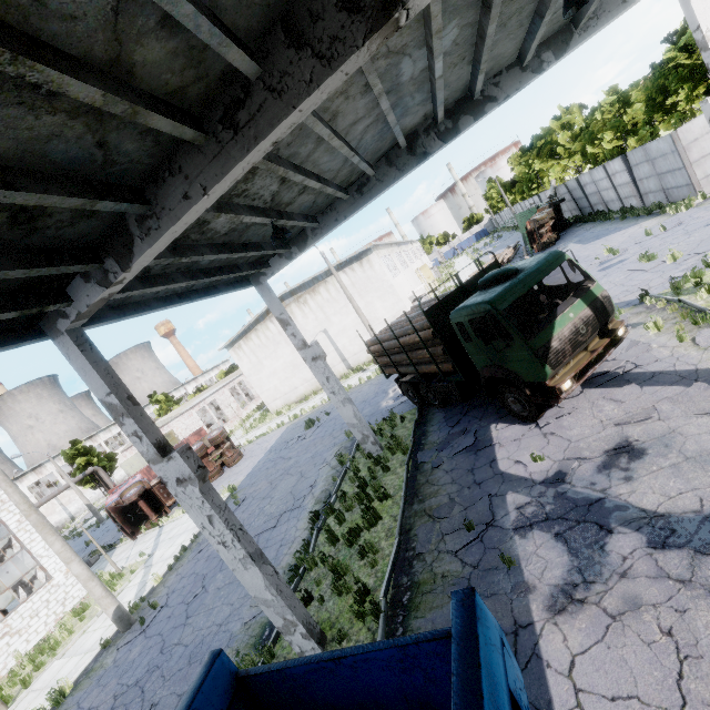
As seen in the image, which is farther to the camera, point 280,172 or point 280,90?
point 280,172

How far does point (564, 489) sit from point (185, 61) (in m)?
8.91

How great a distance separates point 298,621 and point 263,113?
8.38m

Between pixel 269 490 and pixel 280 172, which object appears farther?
pixel 269 490

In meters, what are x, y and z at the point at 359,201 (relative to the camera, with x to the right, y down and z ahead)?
(0.15, -4.69, 10.84)

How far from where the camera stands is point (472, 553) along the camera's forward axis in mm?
7004

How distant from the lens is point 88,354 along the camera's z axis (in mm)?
6105

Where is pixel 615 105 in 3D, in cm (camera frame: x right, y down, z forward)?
(1827, -1750, 2494)

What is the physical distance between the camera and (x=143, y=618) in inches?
481

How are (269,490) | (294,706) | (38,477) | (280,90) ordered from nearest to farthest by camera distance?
1. (294,706)
2. (280,90)
3. (269,490)
4. (38,477)

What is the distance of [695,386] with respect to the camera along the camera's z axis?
7.41m

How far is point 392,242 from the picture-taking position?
118 feet

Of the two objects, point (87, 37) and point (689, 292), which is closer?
point (87, 37)

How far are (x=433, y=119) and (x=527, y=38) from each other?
256cm

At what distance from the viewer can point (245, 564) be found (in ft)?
21.9

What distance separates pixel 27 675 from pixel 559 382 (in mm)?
21116

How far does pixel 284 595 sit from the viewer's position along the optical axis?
682 centimetres

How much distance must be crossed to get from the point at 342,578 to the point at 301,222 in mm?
9041

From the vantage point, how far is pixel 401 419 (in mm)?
14758

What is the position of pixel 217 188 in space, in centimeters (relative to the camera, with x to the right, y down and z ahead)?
(-180, -219, 466)

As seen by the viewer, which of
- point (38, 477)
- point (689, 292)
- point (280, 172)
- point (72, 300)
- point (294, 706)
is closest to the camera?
point (294, 706)

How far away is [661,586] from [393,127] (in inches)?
378

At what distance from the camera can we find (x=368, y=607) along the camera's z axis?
727 centimetres
